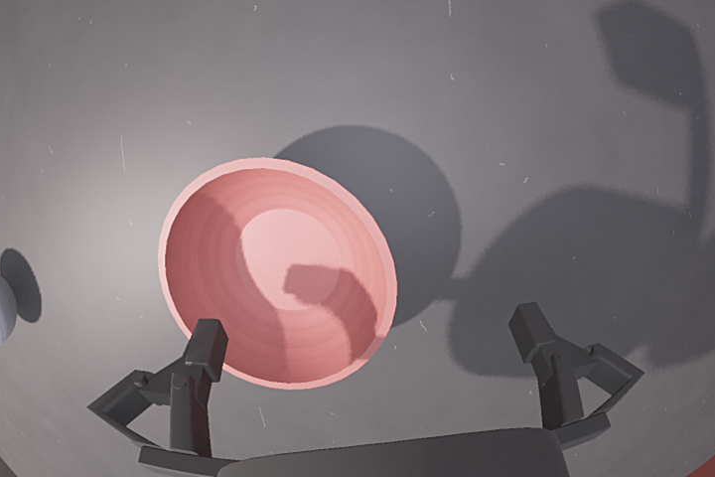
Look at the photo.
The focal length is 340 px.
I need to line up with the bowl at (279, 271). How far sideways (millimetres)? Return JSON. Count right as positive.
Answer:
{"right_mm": -34}
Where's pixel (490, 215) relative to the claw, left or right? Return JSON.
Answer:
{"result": "right"}
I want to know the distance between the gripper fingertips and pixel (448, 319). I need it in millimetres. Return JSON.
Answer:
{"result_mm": 41}
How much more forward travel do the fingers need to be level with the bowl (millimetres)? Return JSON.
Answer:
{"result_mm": 28}
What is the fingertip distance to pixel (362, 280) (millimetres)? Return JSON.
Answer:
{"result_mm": 18}
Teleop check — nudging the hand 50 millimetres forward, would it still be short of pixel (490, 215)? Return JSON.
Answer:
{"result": false}
